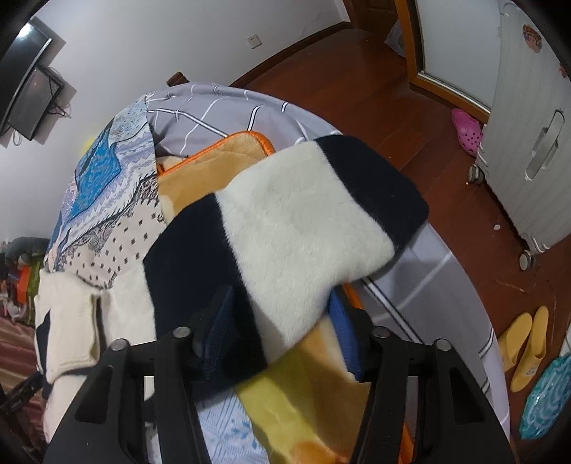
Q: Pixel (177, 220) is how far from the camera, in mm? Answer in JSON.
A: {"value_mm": 168}
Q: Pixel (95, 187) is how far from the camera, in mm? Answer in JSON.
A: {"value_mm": 338}
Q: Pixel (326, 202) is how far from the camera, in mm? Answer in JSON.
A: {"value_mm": 147}
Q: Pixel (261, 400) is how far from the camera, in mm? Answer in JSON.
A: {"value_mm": 115}
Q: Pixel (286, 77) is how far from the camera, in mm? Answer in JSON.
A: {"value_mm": 1114}
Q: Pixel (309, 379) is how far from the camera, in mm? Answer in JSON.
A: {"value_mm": 105}
